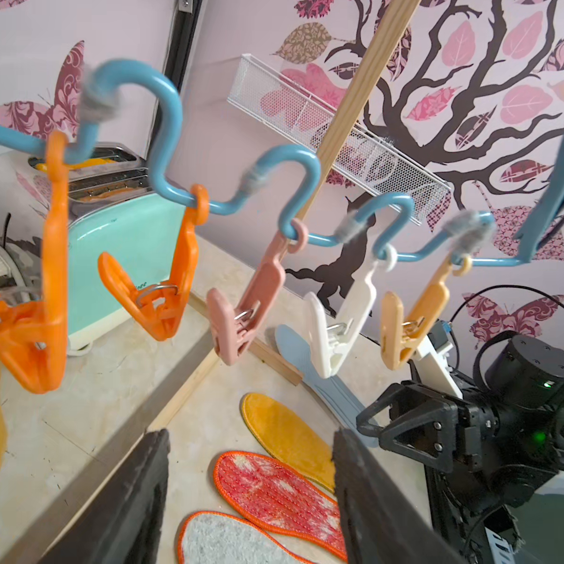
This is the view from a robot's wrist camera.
1. Tell me the distance between the camera and the red insole seen at (265, 490). I need it in centimeters.
39.3
2. Tell me the distance between the camera and the mint-green toaster. I need it in centimeters.
38.9
3. Tell me the distance between the camera and the yellow insole seen at (278, 427). I need it in centimeters.
46.4
4. Work out how far left or right the red insole seen at (265, 490) is from the claw. I need it in centimeters.
right by 2.4
5. In the image, to point at the red insole seen at (265, 490), up or down for the end effector?
down
